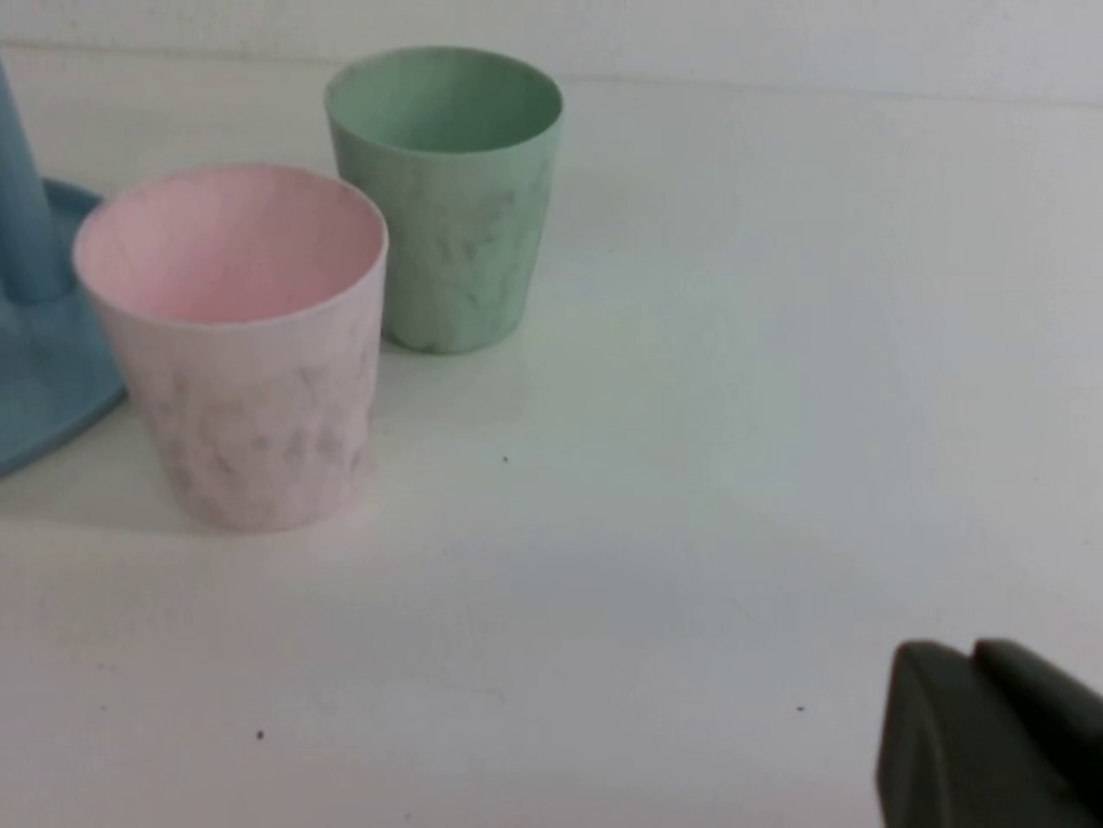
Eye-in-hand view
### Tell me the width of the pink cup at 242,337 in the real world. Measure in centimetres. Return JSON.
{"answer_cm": 7.1}

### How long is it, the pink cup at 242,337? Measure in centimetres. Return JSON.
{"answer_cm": 10.5}

